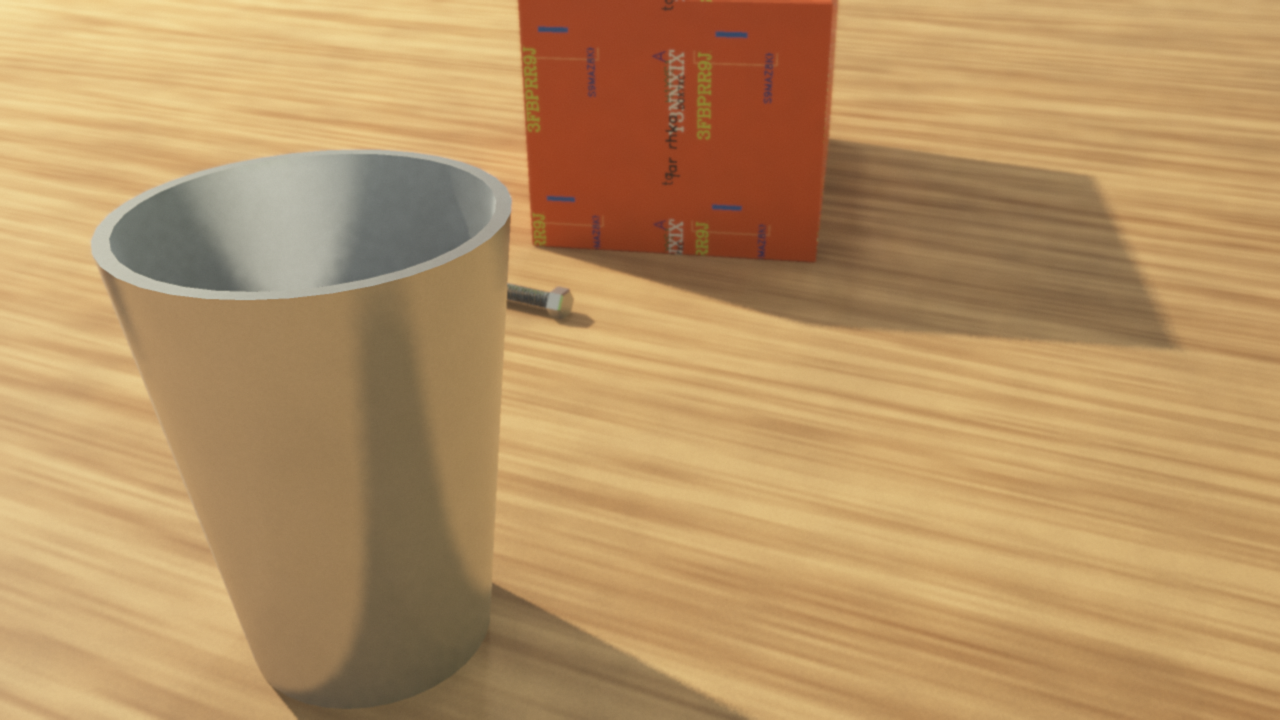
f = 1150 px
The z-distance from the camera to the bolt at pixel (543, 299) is 39 cm.
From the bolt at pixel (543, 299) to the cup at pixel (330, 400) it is 20 cm.
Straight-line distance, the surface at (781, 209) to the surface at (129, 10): 65 cm.
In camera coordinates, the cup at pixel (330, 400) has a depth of 19 cm.
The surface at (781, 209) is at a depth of 42 cm.
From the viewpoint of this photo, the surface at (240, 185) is 24 cm away.
